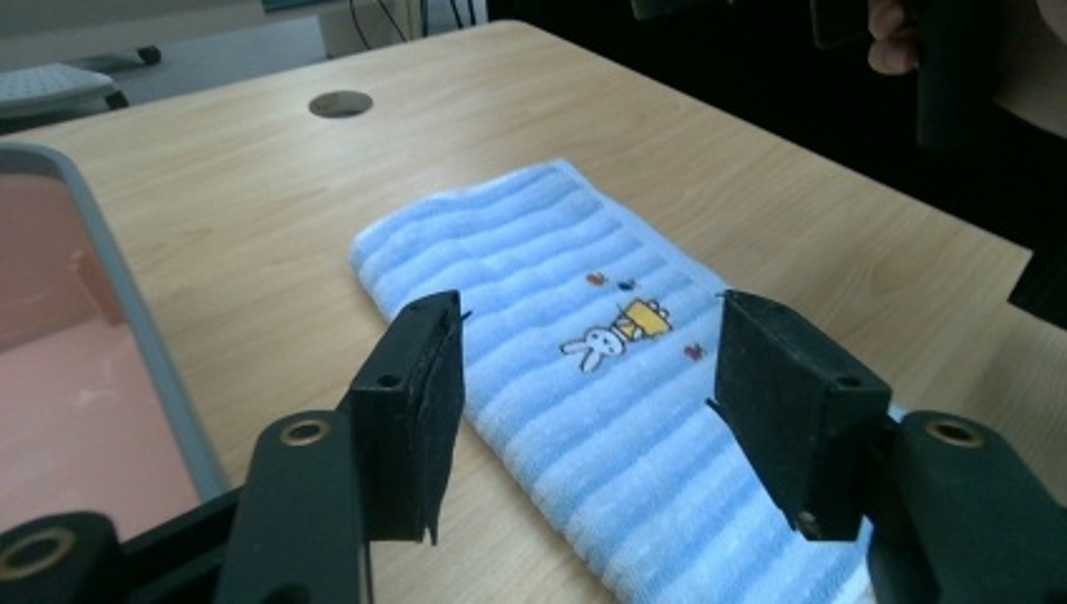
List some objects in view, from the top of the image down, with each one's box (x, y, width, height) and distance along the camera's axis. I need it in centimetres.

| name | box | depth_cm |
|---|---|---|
| pink plastic bin | [0, 143, 226, 396] | 22.4 |
| blue striped towel | [350, 161, 518, 443] | 25.1 |

